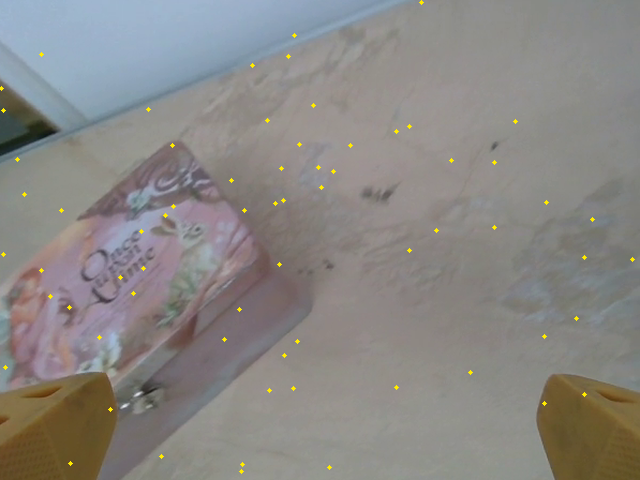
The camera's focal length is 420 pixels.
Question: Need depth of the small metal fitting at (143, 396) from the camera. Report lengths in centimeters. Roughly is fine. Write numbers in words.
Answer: twenty-six centimetres

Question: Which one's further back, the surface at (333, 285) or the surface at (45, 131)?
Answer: the surface at (45, 131)

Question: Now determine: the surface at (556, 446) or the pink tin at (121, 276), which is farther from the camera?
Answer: the pink tin at (121, 276)

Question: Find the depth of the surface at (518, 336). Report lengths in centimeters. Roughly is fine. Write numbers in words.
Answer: twenty-six centimetres

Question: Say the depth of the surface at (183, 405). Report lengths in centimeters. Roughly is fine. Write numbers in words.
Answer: thirty centimetres

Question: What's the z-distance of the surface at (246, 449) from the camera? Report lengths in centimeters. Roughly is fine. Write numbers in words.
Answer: twenty-nine centimetres

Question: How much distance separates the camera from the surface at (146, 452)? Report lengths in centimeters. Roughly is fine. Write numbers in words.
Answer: thirty-two centimetres

